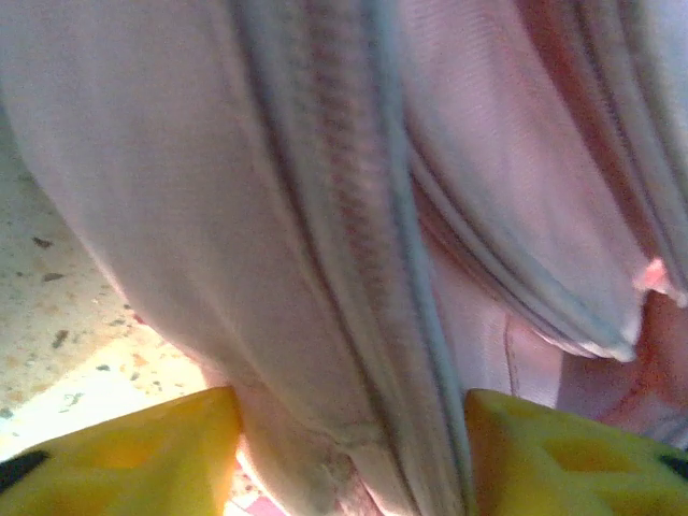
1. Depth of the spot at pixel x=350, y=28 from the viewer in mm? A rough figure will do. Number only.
56
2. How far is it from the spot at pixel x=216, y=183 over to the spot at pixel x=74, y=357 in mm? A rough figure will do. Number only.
61
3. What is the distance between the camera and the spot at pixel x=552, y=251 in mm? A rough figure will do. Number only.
105
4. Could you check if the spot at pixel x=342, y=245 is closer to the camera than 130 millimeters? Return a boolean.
true
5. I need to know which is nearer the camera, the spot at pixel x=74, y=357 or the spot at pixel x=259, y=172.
spot at pixel x=259, y=172
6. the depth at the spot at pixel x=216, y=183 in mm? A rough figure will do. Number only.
65
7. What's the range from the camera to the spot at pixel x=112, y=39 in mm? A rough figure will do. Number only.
62
